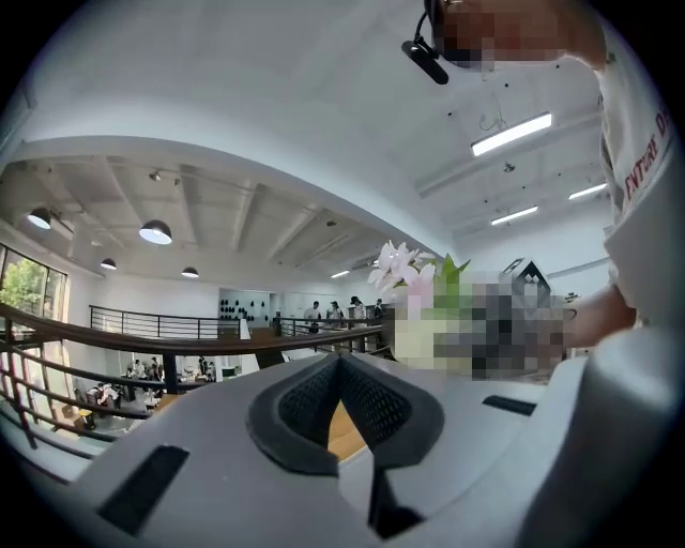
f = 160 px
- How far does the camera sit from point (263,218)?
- Point (263,218) sits about 166.4 inches away.
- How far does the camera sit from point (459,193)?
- Point (459,193) sits about 124.9 inches away.
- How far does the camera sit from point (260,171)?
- Point (260,171) sits about 39.8 inches away.
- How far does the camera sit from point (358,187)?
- Point (358,187) sits about 65.0 inches away.
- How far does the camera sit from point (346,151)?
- Point (346,151) sits about 67.5 inches away.
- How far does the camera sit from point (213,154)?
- Point (213,154) sits about 30.3 inches away.
